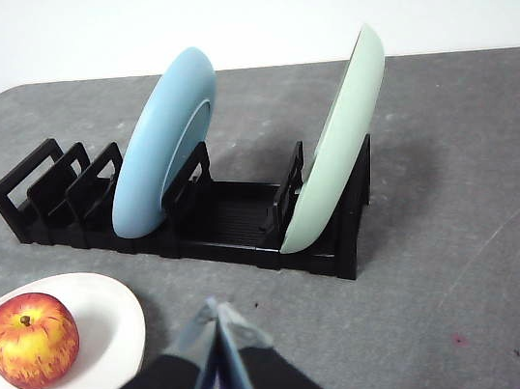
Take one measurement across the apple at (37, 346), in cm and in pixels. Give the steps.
Physical size ≈ 7.6 cm
Endpoints: (4, 302), (59, 376)
Size in the image = sqrt((59 - 4)^2 + (376 - 302)^2) = 92 px
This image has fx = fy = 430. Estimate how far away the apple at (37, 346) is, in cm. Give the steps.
Distance = focal length * physical size / size in the image = 430 * 7.6 / 92 = 35.5 cm
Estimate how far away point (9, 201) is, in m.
0.51
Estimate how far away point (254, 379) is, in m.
0.09
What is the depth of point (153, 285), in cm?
43.8
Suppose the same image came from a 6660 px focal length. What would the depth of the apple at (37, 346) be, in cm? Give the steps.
Distance = focal length * physical size / size in the image = 6660 * 7.6 / 92 = 550.2 cm
